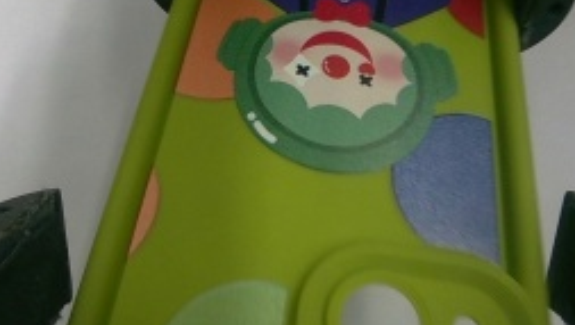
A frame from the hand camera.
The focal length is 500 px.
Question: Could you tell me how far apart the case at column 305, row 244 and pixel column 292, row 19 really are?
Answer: 4.8 centimetres

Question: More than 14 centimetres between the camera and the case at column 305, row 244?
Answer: no

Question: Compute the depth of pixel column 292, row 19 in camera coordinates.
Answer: 9.9 centimetres

